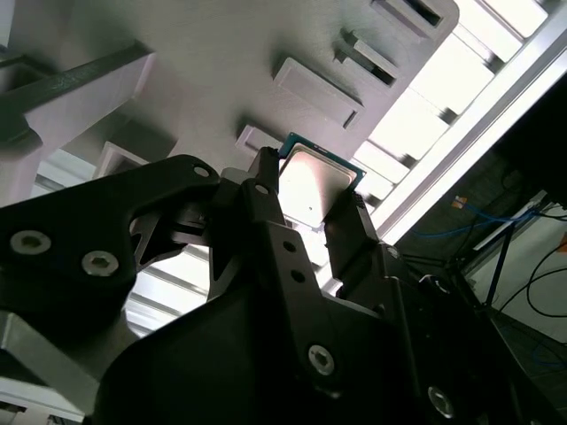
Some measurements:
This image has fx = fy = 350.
The camera depth at pixel (x=65, y=173) is 25.9 centimeters.
In this image, the depth of pixel (x=216, y=187) is roughly 11.0 centimeters.
The estimated distance from the cpu at (x=317, y=181) to pixel (x=276, y=158) is 2.2 centimeters.
